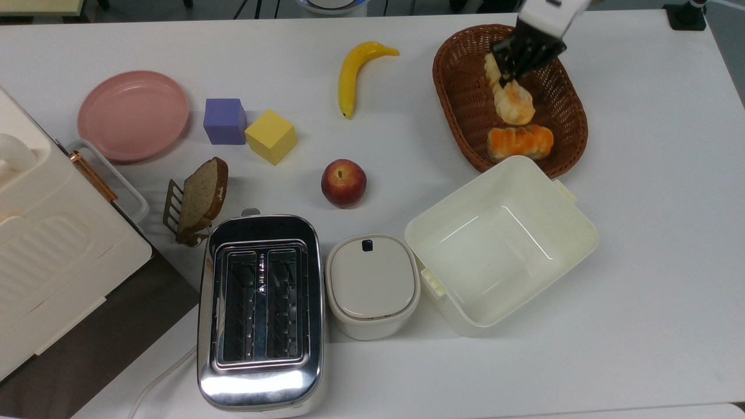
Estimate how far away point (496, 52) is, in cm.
80.3
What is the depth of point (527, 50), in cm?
79.8
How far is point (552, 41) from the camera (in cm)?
76.6
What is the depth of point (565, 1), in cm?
68.1
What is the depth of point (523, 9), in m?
0.686
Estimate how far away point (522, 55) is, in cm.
80.9
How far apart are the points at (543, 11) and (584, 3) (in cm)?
6.4
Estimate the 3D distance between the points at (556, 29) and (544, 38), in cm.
7.8
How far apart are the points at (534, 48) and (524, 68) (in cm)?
4.7
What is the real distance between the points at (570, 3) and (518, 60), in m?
0.151
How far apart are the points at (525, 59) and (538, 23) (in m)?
0.132
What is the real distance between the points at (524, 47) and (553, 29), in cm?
11.4
